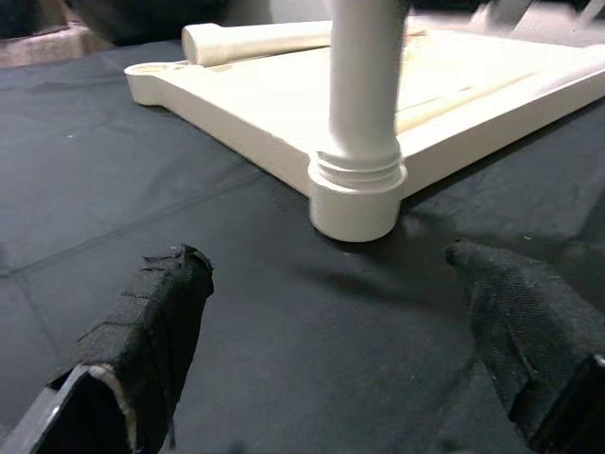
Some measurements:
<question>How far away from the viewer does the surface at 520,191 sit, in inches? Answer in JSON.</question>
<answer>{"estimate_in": 9.8}</answer>
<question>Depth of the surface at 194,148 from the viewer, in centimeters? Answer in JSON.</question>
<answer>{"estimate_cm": 30.9}</answer>
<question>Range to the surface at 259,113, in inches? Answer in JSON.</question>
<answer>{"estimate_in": 10.8}</answer>
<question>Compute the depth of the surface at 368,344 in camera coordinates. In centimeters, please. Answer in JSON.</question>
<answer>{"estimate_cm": 15.6}</answer>
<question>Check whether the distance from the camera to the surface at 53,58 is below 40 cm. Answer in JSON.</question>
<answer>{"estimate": false}</answer>
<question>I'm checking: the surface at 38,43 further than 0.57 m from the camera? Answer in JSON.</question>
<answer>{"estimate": true}</answer>
